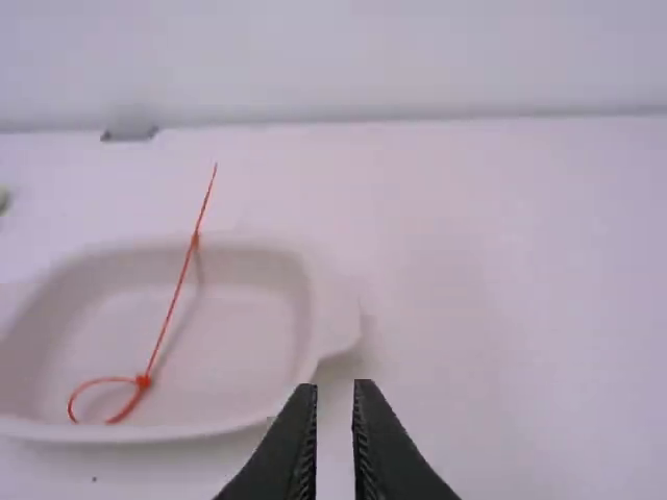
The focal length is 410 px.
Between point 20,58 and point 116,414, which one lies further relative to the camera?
point 20,58

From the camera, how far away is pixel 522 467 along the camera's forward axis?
21.8cm

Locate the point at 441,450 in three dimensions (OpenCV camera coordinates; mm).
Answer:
(59, 108, 225)

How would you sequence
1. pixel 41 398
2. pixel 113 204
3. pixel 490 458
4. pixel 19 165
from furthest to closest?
pixel 19 165 → pixel 113 204 → pixel 41 398 → pixel 490 458

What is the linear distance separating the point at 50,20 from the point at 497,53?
515 millimetres

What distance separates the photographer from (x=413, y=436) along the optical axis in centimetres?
23.0

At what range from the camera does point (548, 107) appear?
0.541 m

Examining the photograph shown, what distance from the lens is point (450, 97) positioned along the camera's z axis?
1.724 feet

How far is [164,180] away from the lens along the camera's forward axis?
427 mm

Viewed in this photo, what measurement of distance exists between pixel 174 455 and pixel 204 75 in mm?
434

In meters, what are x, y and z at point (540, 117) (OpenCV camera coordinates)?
(0.277, -0.185, 0.546)

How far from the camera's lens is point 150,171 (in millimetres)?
441

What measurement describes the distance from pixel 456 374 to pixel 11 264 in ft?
1.189

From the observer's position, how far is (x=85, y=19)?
450 mm

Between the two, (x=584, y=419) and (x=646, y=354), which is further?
(x=646, y=354)

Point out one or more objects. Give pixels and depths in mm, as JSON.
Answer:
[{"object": "dish", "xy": [314, 314], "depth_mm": 247}]

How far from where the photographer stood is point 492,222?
370 millimetres
